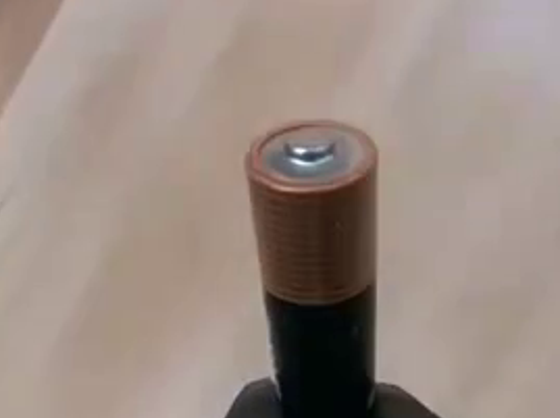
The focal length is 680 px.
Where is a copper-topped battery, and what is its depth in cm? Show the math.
Pixel: (311, 161)
Endpoints: (311, 121), (311, 304)
Apparent size = 304 − 121 = 183 px
Actual size ≈ 2.1 cm
Depth = focal length × actual size / apparent size = 680 × 2.1 / 183 = 7.8 cm
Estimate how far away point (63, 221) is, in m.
0.195
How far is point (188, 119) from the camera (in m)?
0.190
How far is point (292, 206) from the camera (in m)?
0.073
